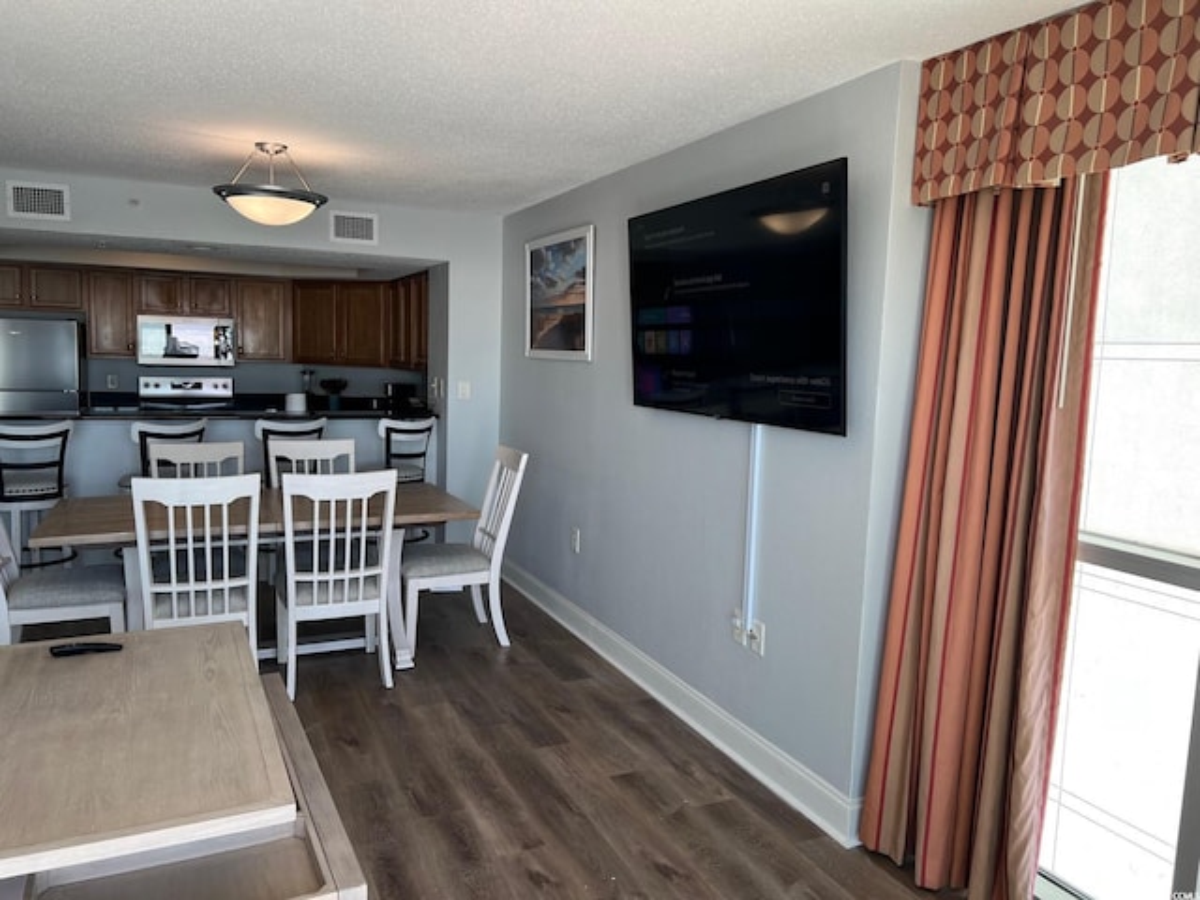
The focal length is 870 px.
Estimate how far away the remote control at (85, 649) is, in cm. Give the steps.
Edge pixels: (49, 652), (122, 644)
Actual size across the view: about 16.1 cm
Apparent size = sqrt((122 - 49)^2 + (652 - 644)^2) = 73 px
Distance = focal length * actual size / apparent size = 870 * 16.1 / 73 = 191.9 cm
